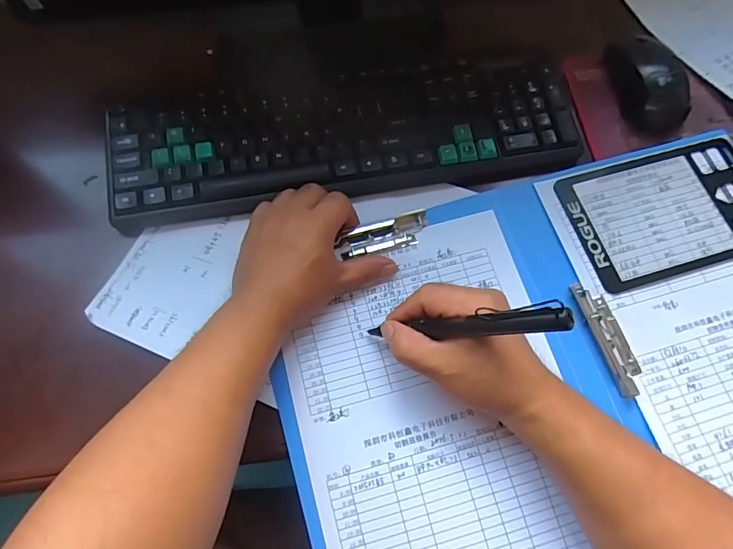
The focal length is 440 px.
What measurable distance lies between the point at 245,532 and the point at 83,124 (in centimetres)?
43.8

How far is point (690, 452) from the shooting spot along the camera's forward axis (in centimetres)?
33.8

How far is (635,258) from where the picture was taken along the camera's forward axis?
39.2cm

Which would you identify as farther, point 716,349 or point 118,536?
point 716,349

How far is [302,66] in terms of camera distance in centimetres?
42.9

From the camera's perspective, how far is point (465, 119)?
0.42m

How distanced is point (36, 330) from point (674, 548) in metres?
0.47

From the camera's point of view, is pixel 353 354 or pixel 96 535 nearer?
pixel 96 535

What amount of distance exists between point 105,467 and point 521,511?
0.913 feet

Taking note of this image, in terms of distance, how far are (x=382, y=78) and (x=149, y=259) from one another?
0.27 meters

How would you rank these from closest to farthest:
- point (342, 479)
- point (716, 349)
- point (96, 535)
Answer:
point (96, 535), point (342, 479), point (716, 349)

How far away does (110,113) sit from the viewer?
0.40 metres

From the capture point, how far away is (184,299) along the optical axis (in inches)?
14.60

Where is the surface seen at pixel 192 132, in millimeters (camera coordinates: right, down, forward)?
(-157, -128, 398)

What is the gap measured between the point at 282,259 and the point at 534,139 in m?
0.27

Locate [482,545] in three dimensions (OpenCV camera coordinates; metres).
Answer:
(0.083, 0.196, 0.318)

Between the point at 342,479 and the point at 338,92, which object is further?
the point at 338,92

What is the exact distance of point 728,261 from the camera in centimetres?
39.5

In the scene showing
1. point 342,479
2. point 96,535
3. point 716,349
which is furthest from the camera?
point 716,349

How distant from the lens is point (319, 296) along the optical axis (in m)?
0.34

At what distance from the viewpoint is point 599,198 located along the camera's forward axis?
411 mm

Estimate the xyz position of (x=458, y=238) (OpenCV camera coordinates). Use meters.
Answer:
(0.083, -0.032, 0.395)

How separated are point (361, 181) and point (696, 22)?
437mm
